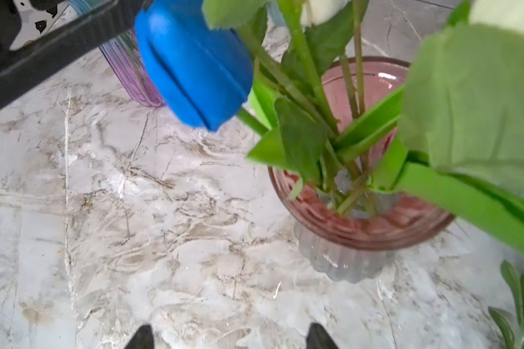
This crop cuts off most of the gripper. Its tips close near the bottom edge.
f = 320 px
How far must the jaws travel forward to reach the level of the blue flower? I'd say 3.5 centimetres.
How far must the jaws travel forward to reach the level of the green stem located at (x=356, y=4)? I'd say 9.4 centimetres.
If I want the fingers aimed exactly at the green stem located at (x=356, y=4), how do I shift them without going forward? Correction is 5.5 centimetres to the right and 8.1 centimetres up.
